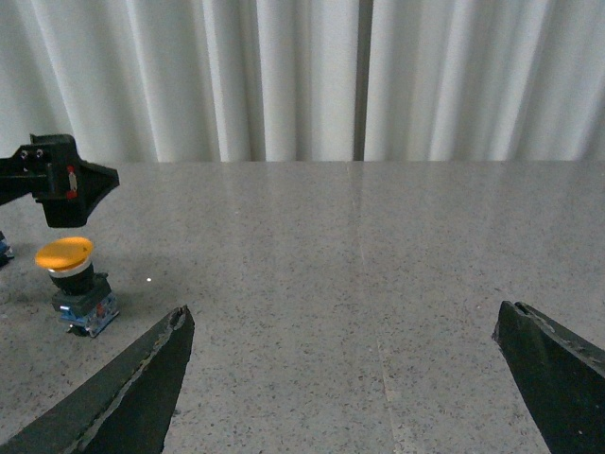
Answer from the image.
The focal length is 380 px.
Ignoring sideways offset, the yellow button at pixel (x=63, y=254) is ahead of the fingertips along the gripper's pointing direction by 0.16 m.
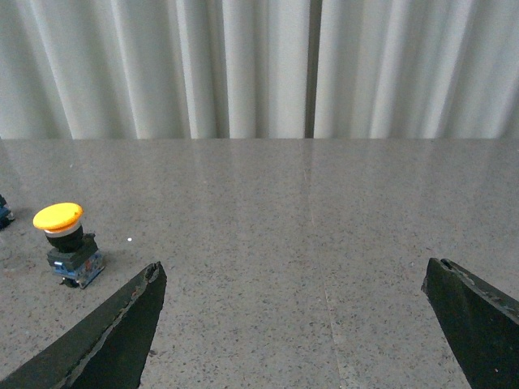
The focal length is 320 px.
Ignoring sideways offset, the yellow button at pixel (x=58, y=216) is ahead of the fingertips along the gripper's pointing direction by 0.17 m.
